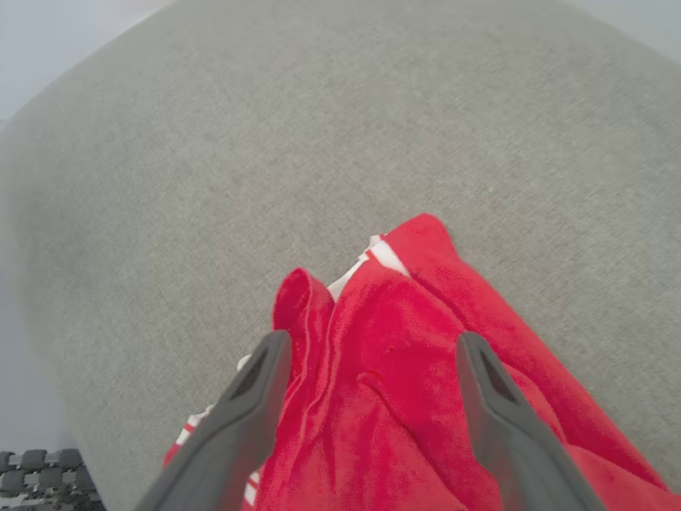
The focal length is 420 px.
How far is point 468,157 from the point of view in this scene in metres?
0.270

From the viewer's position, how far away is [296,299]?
0.178 m

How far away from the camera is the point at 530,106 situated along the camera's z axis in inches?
11.20

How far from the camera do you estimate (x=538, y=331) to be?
20.9 centimetres

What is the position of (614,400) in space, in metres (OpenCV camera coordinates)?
(0.130, 0.069, 0.188)

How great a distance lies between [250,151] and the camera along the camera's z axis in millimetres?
309

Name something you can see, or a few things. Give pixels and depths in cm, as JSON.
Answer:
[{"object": "garment", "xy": [377, 441], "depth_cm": 15.3}]

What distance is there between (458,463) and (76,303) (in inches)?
11.24

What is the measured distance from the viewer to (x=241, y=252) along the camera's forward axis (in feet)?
0.903

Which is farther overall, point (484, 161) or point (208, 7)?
point (208, 7)

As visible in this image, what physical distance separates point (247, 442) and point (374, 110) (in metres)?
0.272

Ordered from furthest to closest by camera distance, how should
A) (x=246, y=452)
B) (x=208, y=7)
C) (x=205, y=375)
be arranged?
(x=208, y=7) > (x=205, y=375) > (x=246, y=452)

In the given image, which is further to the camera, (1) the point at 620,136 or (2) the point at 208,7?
(2) the point at 208,7

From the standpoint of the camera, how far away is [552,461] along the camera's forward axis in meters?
0.064

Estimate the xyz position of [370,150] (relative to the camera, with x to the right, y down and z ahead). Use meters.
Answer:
(0.021, -0.071, 0.287)

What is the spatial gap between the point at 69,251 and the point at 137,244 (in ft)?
0.226

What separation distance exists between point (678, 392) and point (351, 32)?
1.115 feet

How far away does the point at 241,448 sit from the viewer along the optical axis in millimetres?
72
